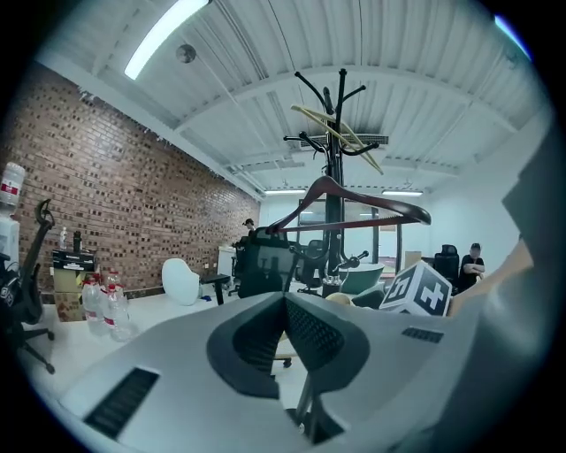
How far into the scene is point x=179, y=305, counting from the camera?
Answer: 207.0 centimetres.
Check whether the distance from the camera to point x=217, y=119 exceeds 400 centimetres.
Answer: No.
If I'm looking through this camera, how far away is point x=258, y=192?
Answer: 654.2 centimetres.
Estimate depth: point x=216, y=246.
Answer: 408.1 centimetres.
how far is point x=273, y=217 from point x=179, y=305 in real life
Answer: 538.7 centimetres.
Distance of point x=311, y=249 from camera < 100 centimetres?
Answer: No.
